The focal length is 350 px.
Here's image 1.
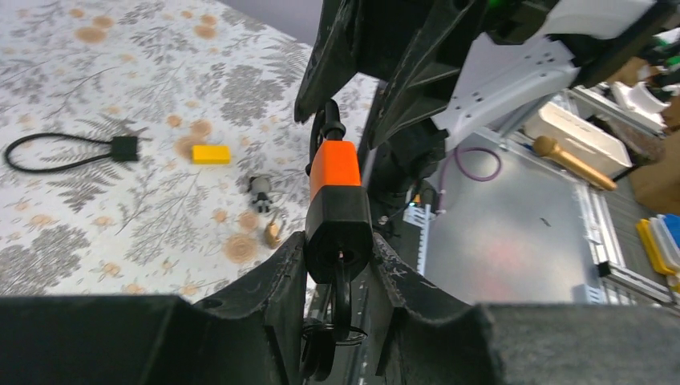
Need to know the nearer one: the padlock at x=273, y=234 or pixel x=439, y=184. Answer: padlock at x=273, y=234
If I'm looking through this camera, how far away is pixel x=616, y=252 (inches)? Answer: 28.7
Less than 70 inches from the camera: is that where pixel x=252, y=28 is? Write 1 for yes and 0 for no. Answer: 1
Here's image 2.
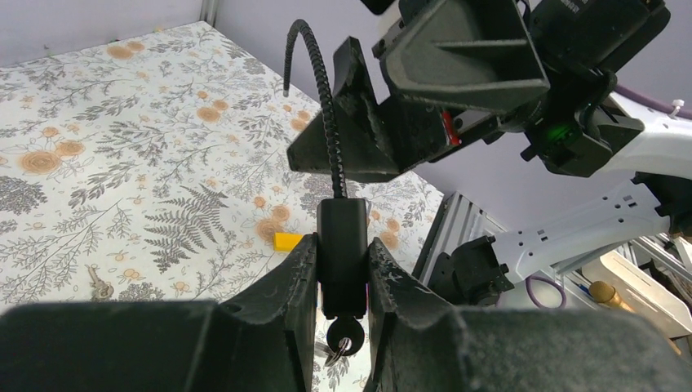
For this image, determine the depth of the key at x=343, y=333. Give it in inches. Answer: 4.7
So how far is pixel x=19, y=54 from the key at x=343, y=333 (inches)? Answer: 28.3
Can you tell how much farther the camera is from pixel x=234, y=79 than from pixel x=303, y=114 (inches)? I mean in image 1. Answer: 16.8
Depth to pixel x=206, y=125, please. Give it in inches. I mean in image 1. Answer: 20.9
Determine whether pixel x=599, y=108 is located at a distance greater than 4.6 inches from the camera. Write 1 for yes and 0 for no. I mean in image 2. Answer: 1
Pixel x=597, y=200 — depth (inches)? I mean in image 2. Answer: 17.7
